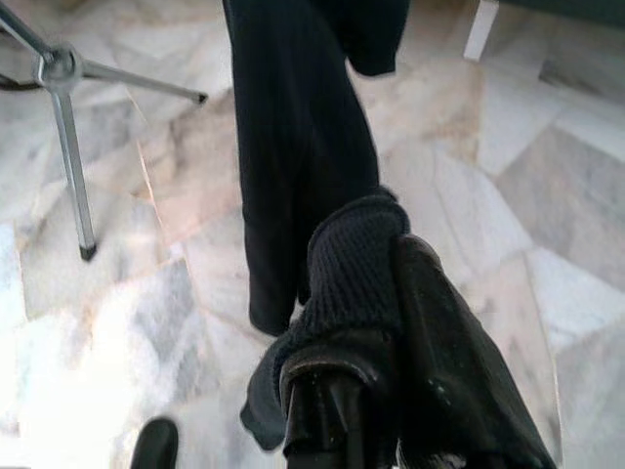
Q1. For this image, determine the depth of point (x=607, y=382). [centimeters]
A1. 62.8

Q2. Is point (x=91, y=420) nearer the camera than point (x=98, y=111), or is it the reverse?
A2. point (x=91, y=420)

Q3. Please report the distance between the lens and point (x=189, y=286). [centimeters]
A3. 76.8

